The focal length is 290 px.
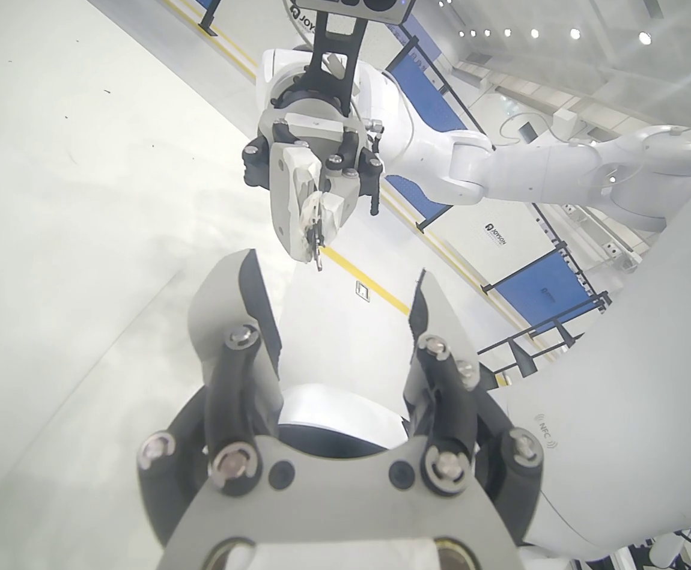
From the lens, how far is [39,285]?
0.23 metres

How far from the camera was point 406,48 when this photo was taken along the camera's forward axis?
2465mm

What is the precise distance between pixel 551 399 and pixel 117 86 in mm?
744

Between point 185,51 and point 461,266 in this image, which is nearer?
point 185,51

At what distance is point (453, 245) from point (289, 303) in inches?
124.32

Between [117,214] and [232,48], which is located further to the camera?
[232,48]

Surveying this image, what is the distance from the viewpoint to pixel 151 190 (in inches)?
14.12

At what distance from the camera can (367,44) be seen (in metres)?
2.48

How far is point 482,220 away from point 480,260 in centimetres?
66.7

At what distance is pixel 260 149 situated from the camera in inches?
6.65

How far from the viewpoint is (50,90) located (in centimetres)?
31.8

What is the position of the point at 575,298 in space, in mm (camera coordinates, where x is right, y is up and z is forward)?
(3604, -210, 4344)

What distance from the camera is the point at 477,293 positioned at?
4092mm

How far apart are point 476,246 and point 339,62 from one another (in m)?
4.15

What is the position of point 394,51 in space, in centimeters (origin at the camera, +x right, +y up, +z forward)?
(44.5, 213.0, 249.6)

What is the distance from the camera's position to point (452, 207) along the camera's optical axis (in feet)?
11.71

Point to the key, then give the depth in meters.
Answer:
(315, 244), 0.139 meters
